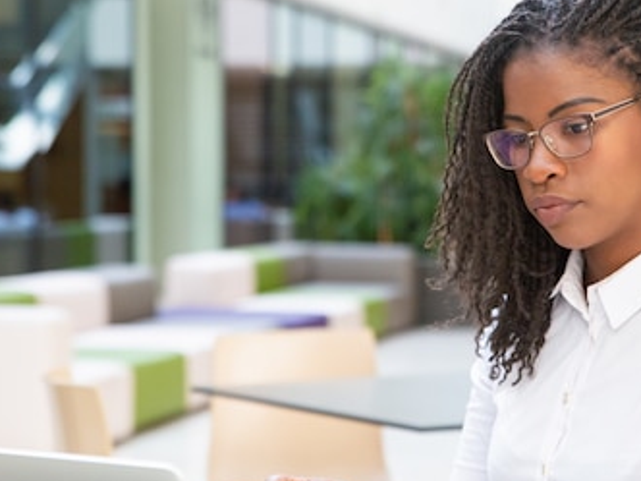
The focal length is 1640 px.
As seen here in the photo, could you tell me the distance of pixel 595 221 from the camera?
161 cm

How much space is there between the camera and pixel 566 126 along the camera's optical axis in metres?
1.57

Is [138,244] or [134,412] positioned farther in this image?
[138,244]

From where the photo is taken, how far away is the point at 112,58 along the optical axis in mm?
13450

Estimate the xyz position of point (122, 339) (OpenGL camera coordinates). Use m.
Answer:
(-1.05, -0.52, -8.75)

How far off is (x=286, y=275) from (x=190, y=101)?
2502 millimetres

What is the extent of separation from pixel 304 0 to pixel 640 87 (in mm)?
14746

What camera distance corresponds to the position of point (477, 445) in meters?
1.85

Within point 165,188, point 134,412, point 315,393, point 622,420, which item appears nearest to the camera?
point 622,420

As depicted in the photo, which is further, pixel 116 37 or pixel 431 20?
pixel 431 20

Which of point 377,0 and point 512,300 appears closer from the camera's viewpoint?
point 512,300

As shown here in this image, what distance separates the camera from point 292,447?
4310 millimetres

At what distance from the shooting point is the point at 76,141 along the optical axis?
1301 cm

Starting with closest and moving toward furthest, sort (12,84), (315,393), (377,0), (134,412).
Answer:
1. (315,393)
2. (134,412)
3. (12,84)
4. (377,0)

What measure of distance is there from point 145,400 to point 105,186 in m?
5.92

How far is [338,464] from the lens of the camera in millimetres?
4328

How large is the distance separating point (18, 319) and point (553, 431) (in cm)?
533

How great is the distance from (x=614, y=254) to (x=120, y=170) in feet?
39.7

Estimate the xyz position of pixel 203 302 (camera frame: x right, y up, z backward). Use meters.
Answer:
(-0.76, -0.40, -10.66)

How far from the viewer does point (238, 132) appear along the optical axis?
50.4 ft

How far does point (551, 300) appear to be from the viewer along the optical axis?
5.86ft

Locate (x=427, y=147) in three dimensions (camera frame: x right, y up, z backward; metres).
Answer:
(0.90, 0.78, -13.81)

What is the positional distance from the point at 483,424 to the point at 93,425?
1.76 metres
